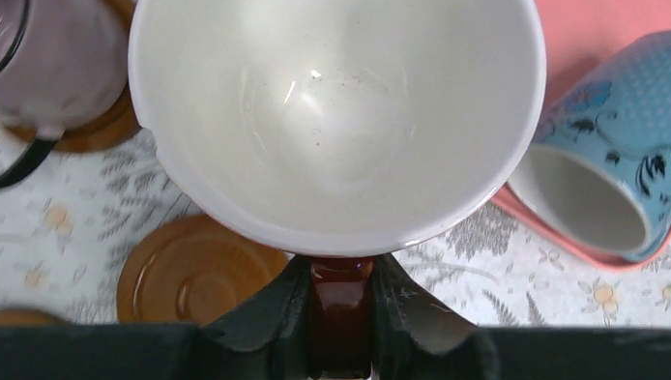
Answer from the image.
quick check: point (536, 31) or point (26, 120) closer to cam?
point (536, 31)
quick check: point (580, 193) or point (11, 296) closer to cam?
point (580, 193)
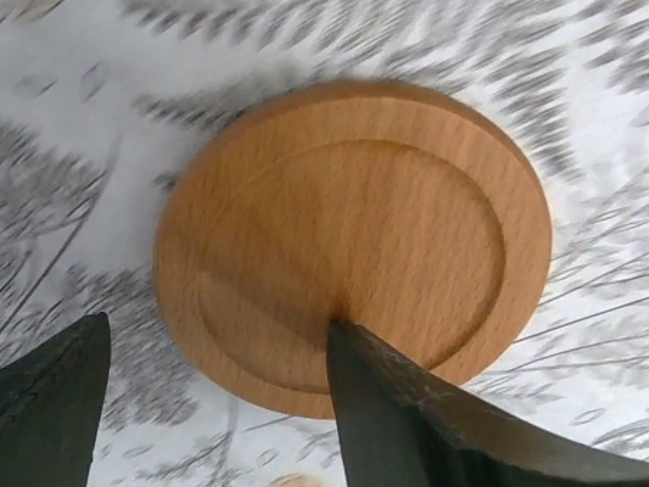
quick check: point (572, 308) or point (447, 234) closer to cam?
point (447, 234)
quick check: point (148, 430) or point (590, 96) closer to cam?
point (590, 96)
